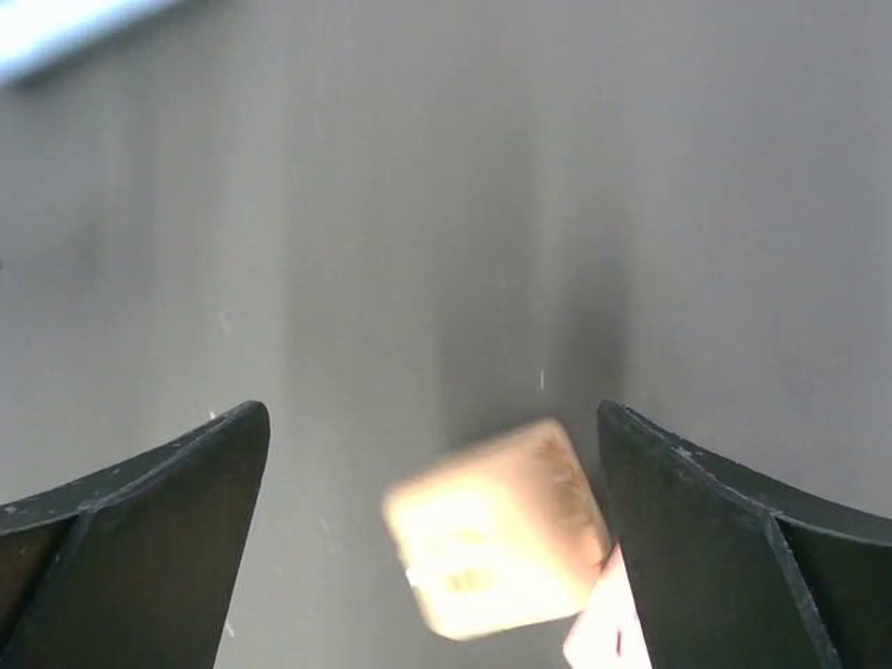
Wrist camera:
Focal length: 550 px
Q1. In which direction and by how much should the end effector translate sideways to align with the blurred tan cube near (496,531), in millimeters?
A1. right by 21

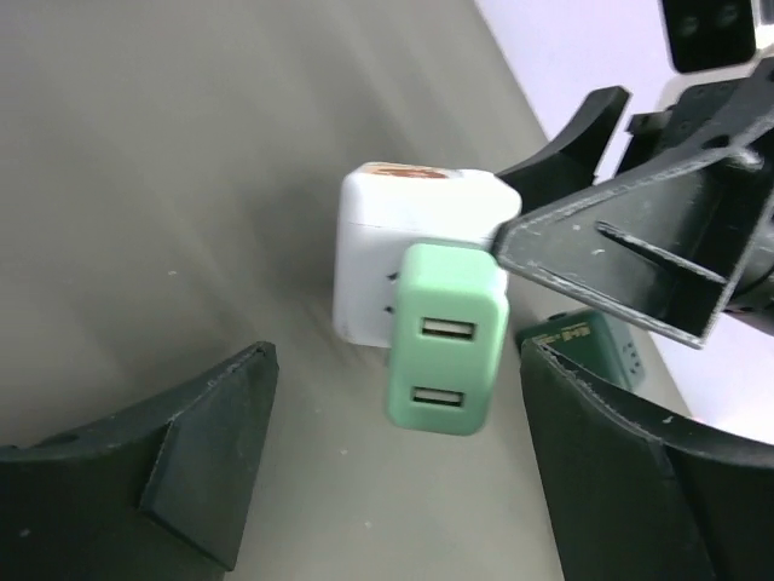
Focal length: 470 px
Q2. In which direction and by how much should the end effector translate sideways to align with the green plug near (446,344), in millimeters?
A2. right by 13

